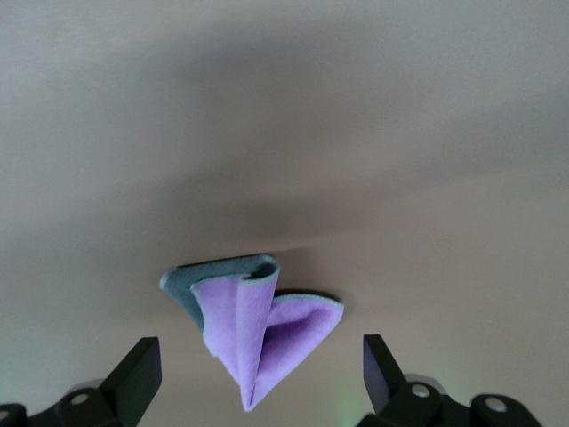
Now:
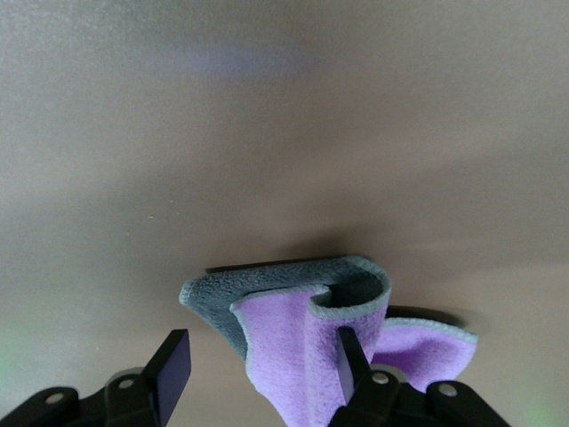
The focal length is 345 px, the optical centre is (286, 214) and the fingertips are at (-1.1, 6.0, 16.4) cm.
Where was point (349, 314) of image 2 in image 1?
[256, 284]
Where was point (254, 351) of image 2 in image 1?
[208, 323]
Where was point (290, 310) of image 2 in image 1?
[229, 292]
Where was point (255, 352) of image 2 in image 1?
[209, 323]
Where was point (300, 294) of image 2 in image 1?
[234, 279]
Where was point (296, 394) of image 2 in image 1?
[233, 348]
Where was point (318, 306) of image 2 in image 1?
[242, 279]
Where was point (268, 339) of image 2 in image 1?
[217, 313]
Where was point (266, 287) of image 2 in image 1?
[213, 274]
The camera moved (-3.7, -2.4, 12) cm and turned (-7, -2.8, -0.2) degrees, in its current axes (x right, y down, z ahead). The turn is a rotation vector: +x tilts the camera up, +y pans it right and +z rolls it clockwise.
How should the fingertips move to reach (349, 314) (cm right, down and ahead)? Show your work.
In image 1: (256, 284)
Lens distortion: small
Without the rotation = (256, 284) rotated by (7, 2.8, 0.2) degrees = (273, 241)
Parallax in x = 273 - 349 = -76 px
Pixels from centre = 273 - 286 = -13 px
Depth = (focal length · move right - pixels from centre · move ahead) / parallax = (345 · (-3.7) - (-13) · 12) / (-76) = (-1276.5 - (-156)) / (-76) = -1120.5 / (-76) = 14.7 cm
Right of the camera = (x - centre x) · depth / focal length = (349 - 286) · 14.7 / 345 = 2.7 cm
Down from the camera = (y - centre y) · depth / focal length = (314 - 214) · 14.7 / 345 = 4.3 cm
Offset = (right, down, depth) - fingertips = (2.7, 4.3, 14.7) - (-1.1, 6.0, 16.4) = (3.8, -1.7, -1.7) cm
Would closing now pinch that exact spot? no
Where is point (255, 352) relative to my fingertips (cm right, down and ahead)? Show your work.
In image 1: (209, 323)
Lens distortion: small
Without the rotation = (209, 323) rotated by (7, 2.8, 0.2) degrees = (228, 277)
Parallax in y = 277 - 352 = -75 px
Pixels from centre = 277 - 214 = 63 px
Depth = (focal length · move down - pixels from centre · move ahead) / parallax = (345 · (-2.4) - 63 · 12) / (-75) = (-828 - 756) / (-75) = -1584 / (-75) = 21.1 cm
Right of the camera = (x - centre x) · depth / focal length = (255 - 286) · 21.1 / 345 = -1.9 cm
Down from the camera = (y - centre y) · depth / focal length = (352 - 214) · 21.1 / 345 = 8.4 cm
Offset = (right, down, depth) - fingertips = (-1.9, 8.4, 21.1) - (-1.1, 6.0, 16.4) = (-0.8, 2.4, 4.7) cm
Would closing now pinch that exact spot? no
